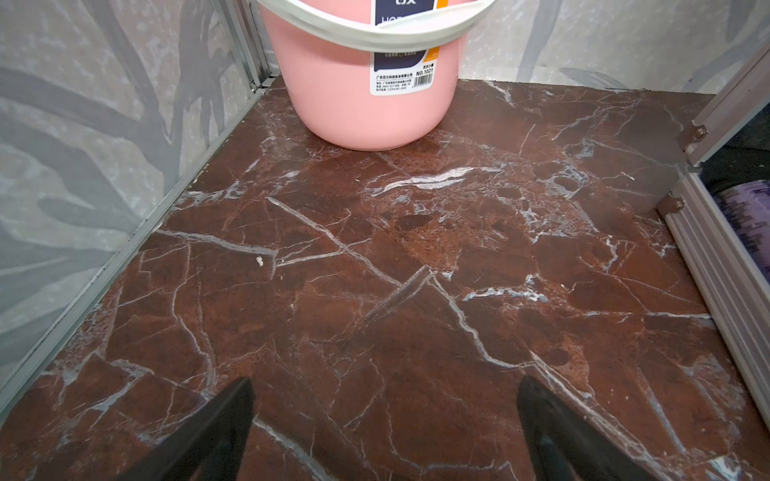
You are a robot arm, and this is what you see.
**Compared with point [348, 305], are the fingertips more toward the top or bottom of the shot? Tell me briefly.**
The fingertips are closer to the bottom edge than point [348, 305].

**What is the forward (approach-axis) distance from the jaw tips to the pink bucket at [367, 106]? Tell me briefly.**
Something like 174 mm.

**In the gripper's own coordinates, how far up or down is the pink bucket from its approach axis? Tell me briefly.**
Roughly 79 mm up.

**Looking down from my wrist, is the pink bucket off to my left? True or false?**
True.

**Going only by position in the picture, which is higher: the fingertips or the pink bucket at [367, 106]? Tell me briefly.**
The pink bucket at [367, 106] is higher in the picture.

